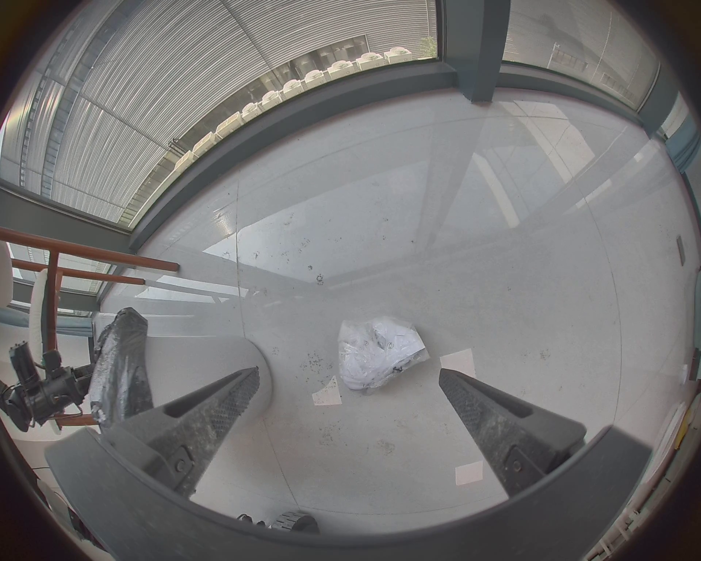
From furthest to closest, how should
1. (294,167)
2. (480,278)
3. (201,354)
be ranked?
(294,167)
(480,278)
(201,354)

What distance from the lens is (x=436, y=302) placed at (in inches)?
11.08

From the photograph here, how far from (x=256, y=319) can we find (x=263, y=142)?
46.3cm

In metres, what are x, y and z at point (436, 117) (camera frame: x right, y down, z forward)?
(0.198, -0.377, 0.327)

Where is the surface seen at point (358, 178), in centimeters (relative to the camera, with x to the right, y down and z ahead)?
(1.7, -20.5, 34.9)

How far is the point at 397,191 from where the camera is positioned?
32.4 centimetres

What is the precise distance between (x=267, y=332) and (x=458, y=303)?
34.9cm

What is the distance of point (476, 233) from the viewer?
0.278 metres

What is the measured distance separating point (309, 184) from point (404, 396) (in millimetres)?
443

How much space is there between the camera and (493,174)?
280 millimetres

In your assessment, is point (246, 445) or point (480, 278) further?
point (246, 445)

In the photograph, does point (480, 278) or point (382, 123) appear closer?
point (480, 278)

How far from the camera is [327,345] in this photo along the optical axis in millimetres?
316

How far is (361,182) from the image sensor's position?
34.6cm

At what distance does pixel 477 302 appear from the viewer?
26.4cm

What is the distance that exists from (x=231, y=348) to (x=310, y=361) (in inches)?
5.55

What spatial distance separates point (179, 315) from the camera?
0.445 metres

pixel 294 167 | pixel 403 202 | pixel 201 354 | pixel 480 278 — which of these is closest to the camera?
pixel 201 354

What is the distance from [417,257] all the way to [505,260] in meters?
0.152

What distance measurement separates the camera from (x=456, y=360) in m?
0.260

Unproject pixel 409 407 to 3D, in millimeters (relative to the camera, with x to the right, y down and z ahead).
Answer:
(98, 205, 266)

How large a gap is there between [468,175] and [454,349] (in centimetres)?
31.3
